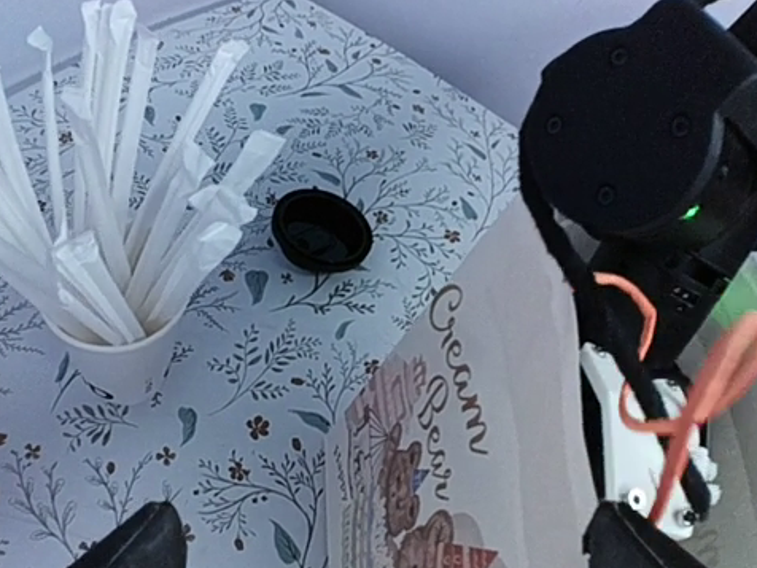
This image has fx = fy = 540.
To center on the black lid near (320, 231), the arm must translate left.
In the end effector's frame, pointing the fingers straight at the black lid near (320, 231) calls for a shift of 6.0 centimetres to the left and 9.5 centimetres down.
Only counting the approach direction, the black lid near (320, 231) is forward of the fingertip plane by 38.5 centimetres.
